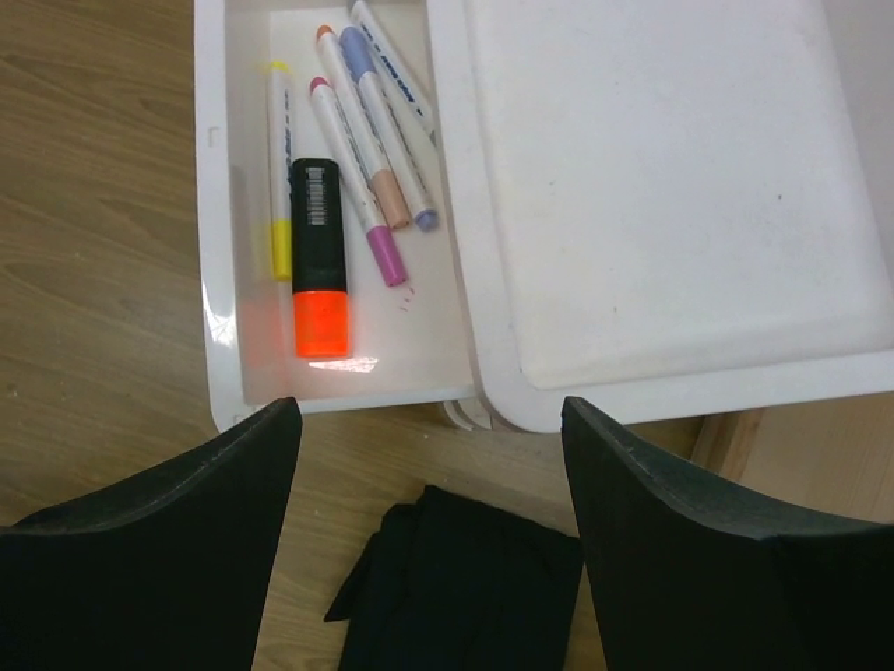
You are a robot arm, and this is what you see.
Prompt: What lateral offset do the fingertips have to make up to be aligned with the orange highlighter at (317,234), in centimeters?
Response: left: 6.1

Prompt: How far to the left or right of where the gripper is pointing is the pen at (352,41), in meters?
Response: left: 0.046

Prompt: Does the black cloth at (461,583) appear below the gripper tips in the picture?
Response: yes

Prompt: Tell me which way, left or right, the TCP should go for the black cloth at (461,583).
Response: right

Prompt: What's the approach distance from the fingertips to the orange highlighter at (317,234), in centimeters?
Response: 14.0

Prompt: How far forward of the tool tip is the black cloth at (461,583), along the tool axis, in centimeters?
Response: 3.0

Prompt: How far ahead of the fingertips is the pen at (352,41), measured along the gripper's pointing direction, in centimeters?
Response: 23.6

